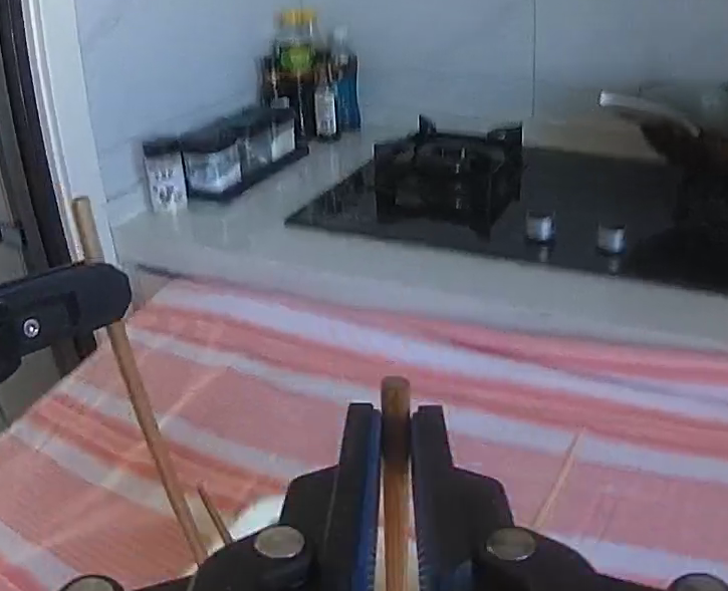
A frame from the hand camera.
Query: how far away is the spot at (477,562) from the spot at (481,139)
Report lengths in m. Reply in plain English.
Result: The Euclidean distance from the spot at (481,139) to the spot at (477,562) measures 0.929m.
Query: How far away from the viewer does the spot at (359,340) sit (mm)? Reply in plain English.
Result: Relative to the camera, the spot at (359,340) sits at a depth of 647mm.
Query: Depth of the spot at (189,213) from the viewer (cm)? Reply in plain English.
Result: Relative to the camera, the spot at (189,213) sits at a depth of 88.3cm.
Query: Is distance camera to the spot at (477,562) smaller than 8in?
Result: yep
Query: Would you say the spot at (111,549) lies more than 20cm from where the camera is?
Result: yep
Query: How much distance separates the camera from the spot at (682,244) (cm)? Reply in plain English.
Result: The estimated depth of the spot at (682,244) from the camera is 70.0cm.
